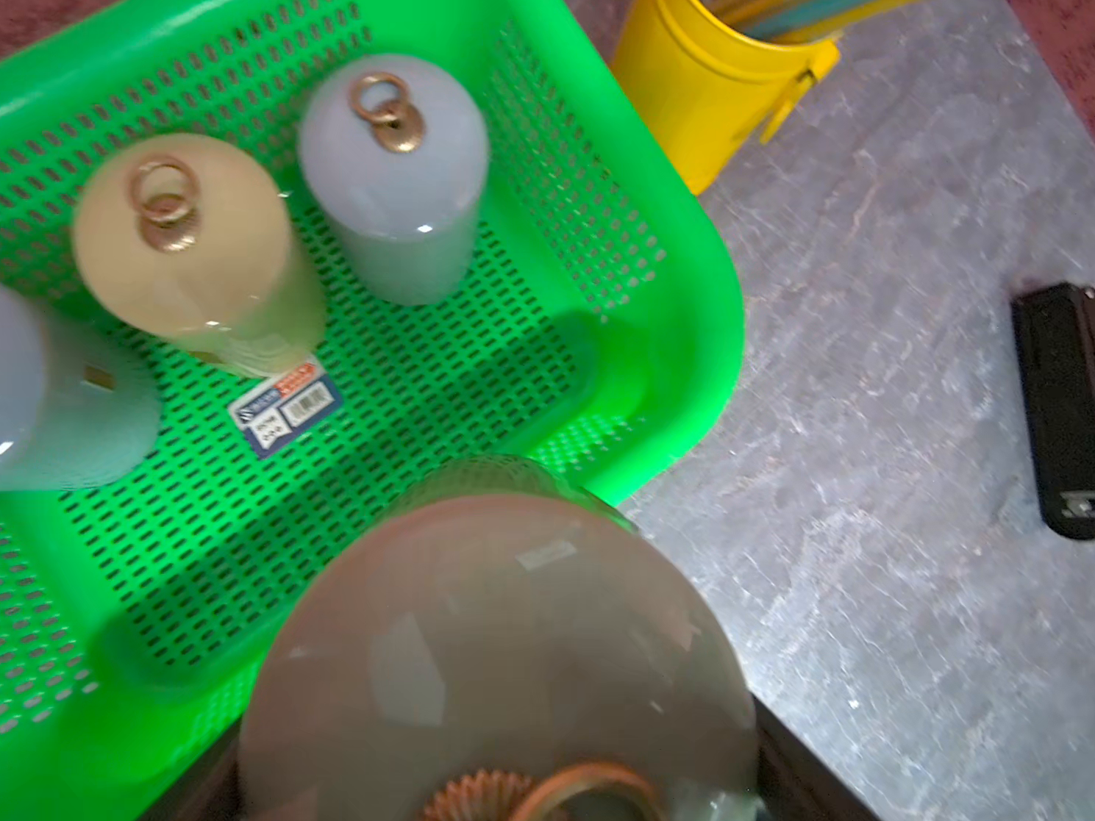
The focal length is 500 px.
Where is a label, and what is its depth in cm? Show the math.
Pixel: (293, 400)
Opposite edges: (243, 434), (328, 376)
Apparent span = √((328 - 243)² + (434 - 376)²) = 103 px
True span ≈ 5.5 cm
Depth = focal length × true span / apparent span = 500 × 5.5 / 103 = 26.7 cm
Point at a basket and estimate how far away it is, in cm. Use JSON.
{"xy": [33, 639], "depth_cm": 22.9}
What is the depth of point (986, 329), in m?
0.343
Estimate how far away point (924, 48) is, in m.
0.360
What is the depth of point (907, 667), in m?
0.311
